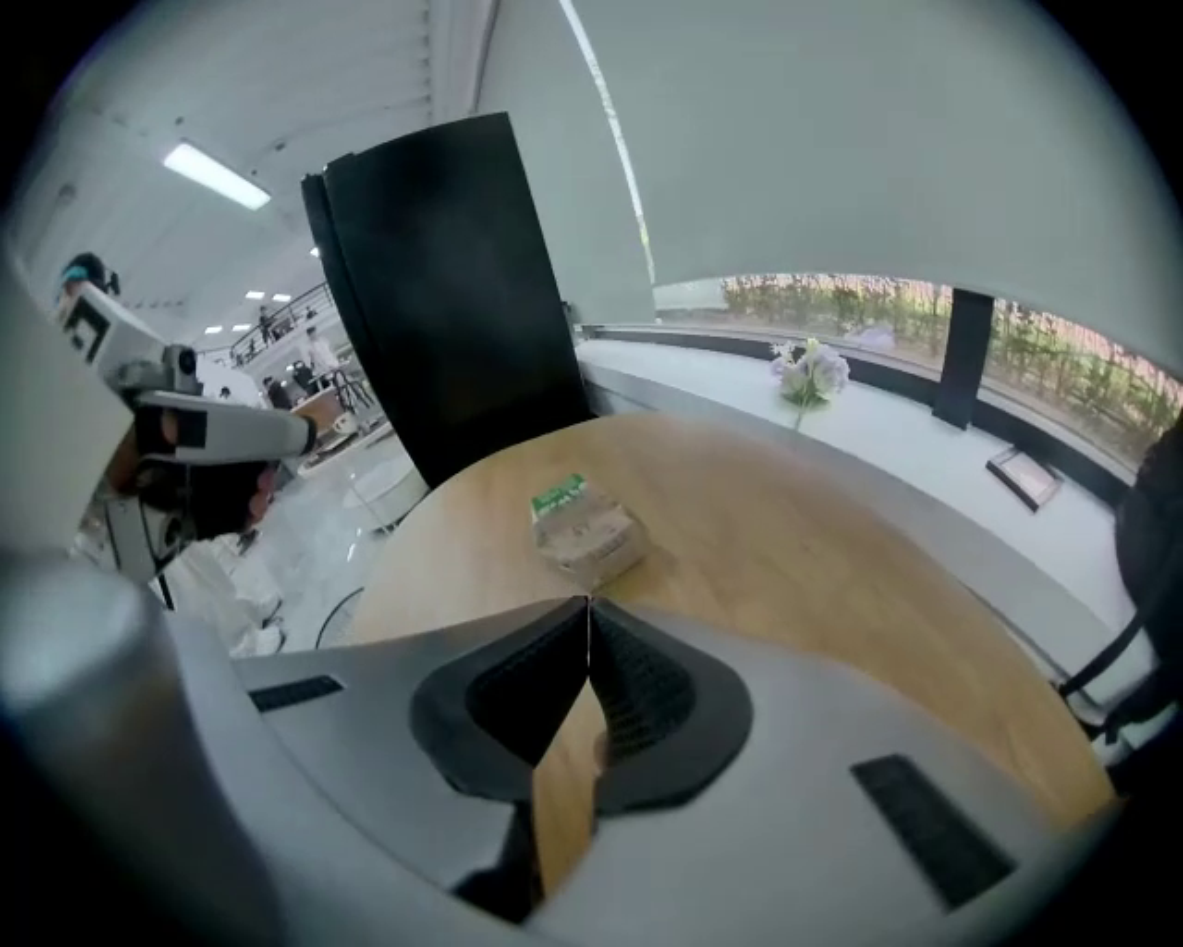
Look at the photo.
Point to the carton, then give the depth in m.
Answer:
(583, 524), 0.23 metres
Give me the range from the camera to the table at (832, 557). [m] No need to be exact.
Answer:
0.16
